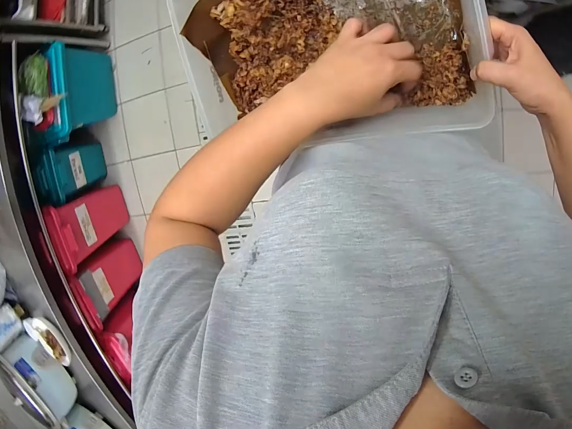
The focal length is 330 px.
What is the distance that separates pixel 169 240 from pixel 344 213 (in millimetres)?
211

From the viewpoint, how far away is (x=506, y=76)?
228mm

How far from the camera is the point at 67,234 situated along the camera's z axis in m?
1.218

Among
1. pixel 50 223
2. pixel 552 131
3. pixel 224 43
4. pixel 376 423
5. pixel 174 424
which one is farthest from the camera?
pixel 50 223

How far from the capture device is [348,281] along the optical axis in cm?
18.3

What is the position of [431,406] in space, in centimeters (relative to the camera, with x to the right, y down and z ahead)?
(6.6, 9.6, 12.6)

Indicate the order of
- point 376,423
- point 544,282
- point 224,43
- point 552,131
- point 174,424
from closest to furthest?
point 376,423 < point 544,282 < point 174,424 < point 552,131 < point 224,43

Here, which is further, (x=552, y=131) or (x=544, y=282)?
(x=552, y=131)

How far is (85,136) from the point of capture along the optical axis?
1557mm

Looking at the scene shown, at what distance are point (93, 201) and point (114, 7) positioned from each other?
1.018m

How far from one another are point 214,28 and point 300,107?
0.199m

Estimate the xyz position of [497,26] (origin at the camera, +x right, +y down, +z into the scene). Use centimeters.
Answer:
(20.8, -19.6, 23.8)

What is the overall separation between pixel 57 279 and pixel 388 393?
1.401m

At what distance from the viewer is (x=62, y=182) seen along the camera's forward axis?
1268 millimetres

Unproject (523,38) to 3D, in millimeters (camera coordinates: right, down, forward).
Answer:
(230, -179, 223)

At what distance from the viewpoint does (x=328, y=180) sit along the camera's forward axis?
22.2 cm

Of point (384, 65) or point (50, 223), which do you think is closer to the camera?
point (384, 65)

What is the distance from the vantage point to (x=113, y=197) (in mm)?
1576

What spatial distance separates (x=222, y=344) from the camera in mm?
187

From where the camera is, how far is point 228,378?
174mm

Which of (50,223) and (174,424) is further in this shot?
(50,223)

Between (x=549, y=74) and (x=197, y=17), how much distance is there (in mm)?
430

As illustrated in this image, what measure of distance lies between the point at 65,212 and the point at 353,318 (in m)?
1.524
